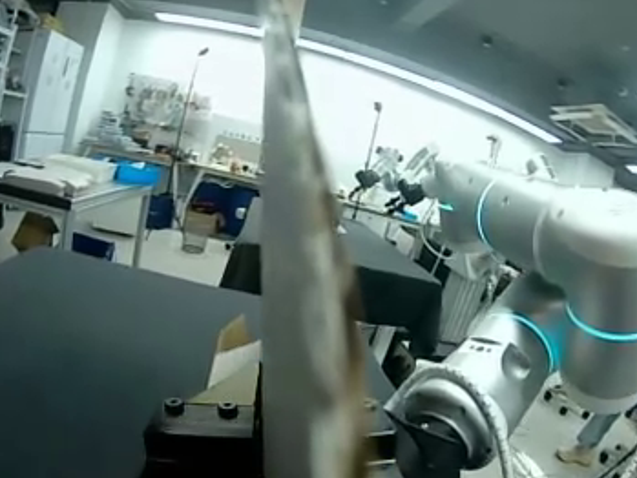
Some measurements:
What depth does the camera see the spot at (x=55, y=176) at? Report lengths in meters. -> 1.231 meters
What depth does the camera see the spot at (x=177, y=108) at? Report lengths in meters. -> 4.286 meters
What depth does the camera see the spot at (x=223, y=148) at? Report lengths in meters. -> 4.418 meters
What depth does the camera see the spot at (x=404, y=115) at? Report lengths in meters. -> 4.674 meters
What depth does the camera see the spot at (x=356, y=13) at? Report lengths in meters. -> 3.970 meters
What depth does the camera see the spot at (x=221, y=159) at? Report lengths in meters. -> 4.391 meters
